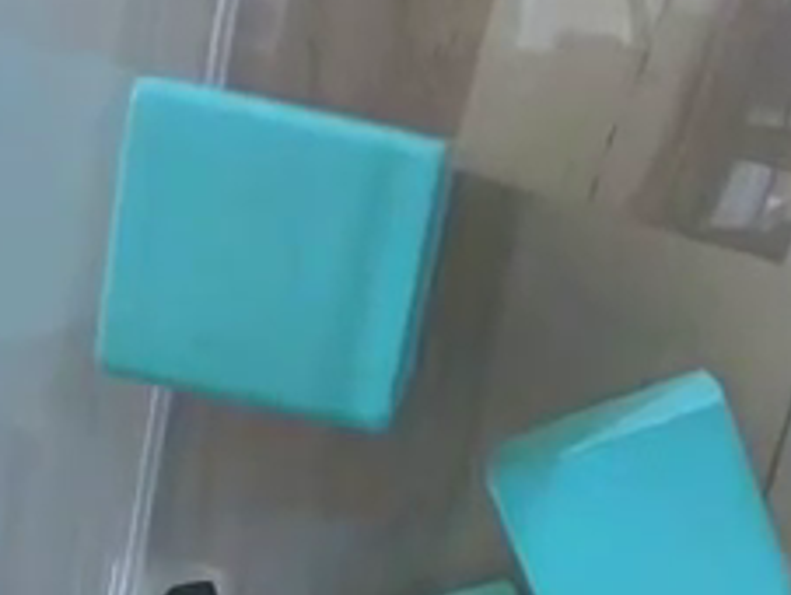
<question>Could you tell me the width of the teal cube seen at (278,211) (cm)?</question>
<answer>I'd put it at 3.1 centimetres.</answer>
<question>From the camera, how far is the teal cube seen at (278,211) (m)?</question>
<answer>0.108 metres, roughly.</answer>
